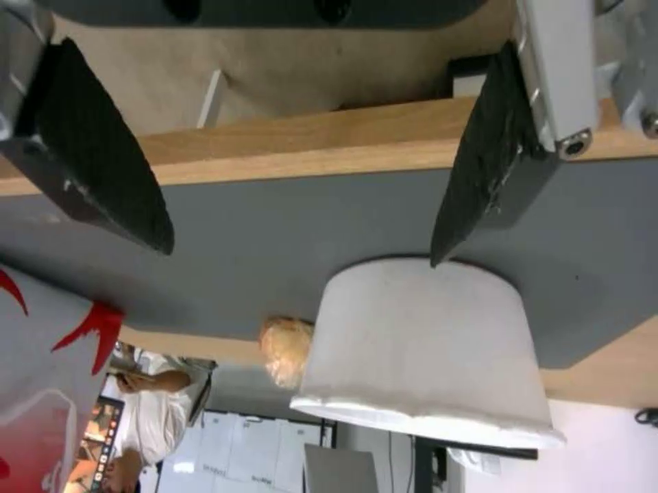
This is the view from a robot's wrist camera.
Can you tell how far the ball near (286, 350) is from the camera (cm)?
around 46.6 cm
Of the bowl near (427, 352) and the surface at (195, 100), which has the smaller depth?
the bowl near (427, 352)
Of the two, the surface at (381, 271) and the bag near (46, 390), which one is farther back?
the bag near (46, 390)
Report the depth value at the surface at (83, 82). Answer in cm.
around 8.9 cm
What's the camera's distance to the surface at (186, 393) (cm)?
around 197.3 cm
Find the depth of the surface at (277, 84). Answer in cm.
around 122.8 cm
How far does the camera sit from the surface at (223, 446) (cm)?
around 299.6 cm
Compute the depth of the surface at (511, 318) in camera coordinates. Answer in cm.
around 27.6 cm
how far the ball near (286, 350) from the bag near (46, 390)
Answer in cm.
around 33.1 cm
